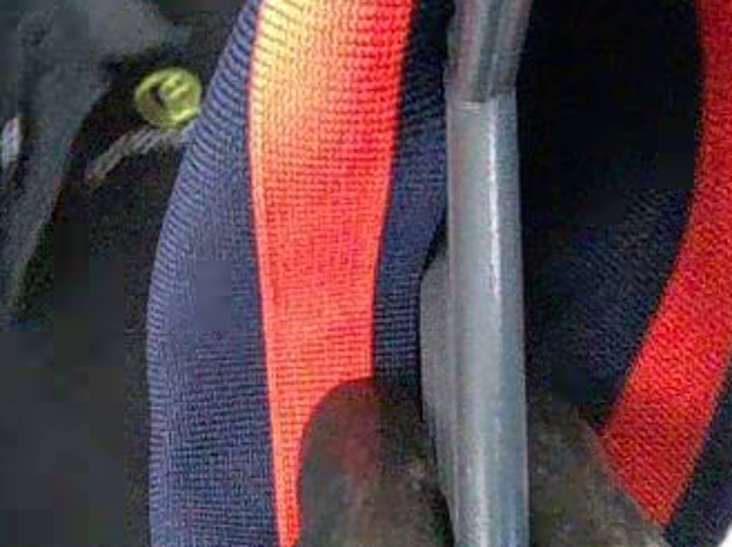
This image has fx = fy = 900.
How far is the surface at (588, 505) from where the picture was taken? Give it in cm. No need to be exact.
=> approximately 7 cm
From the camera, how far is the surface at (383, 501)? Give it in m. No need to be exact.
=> approximately 0.07 m
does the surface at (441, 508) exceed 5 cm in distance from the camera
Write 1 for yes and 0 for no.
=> 1
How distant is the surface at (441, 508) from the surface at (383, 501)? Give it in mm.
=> approximately 5 mm
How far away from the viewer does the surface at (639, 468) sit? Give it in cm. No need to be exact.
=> approximately 10 cm
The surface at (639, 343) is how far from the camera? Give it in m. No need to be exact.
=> approximately 0.10 m
